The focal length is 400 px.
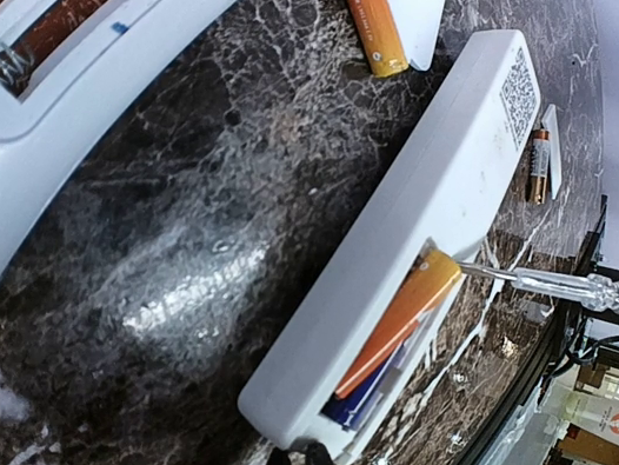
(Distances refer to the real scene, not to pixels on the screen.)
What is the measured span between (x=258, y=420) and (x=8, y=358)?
0.05 m

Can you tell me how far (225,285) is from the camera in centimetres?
8.5

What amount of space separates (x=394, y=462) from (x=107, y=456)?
0.13 meters

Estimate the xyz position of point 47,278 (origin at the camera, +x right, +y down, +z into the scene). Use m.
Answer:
(-0.045, 0.008, 0.059)

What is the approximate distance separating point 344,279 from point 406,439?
113 millimetres

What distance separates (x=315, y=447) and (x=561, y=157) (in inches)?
11.14

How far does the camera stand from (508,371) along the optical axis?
0.25 metres

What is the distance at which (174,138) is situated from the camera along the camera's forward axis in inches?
2.84

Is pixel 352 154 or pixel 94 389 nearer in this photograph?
pixel 94 389

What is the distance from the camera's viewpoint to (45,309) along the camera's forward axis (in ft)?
0.20

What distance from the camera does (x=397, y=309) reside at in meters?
0.09

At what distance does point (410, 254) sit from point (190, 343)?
5.3 cm

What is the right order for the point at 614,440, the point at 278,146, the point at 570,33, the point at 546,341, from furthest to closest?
1. the point at 614,440
2. the point at 546,341
3. the point at 570,33
4. the point at 278,146

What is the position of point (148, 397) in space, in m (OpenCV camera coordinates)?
(-0.034, 0.035, 0.076)

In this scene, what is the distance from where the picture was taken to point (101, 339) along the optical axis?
0.07m

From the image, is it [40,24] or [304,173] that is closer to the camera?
[40,24]

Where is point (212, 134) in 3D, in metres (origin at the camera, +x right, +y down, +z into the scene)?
(-0.019, -0.020, 0.077)

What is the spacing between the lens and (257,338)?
0.307 ft

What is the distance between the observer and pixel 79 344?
65 mm

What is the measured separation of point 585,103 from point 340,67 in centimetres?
35.9

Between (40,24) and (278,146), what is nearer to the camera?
(40,24)

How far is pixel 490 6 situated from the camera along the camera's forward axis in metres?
0.15

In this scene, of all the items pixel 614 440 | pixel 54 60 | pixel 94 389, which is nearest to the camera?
pixel 54 60
